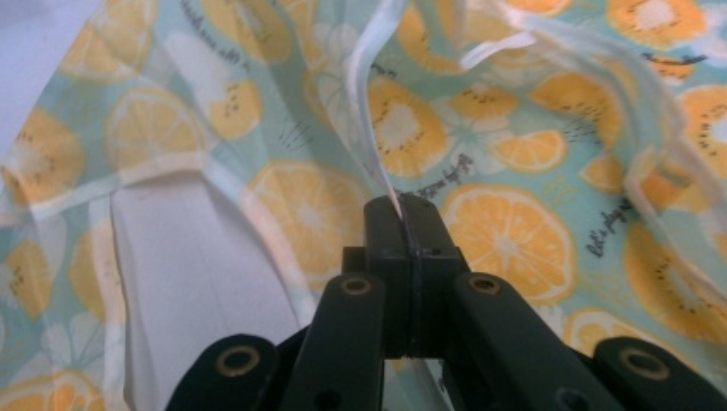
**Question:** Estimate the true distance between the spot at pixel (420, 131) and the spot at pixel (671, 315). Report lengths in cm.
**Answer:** 11.1 cm.

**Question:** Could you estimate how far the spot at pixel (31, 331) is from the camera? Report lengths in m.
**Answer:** 0.140 m.

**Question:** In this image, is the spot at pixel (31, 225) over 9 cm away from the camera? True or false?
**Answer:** True.

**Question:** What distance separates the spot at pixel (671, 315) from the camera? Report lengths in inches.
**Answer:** 5.0 in.

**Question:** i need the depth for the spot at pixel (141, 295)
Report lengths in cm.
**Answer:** 14.5 cm.

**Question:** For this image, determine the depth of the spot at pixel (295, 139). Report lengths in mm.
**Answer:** 164 mm.

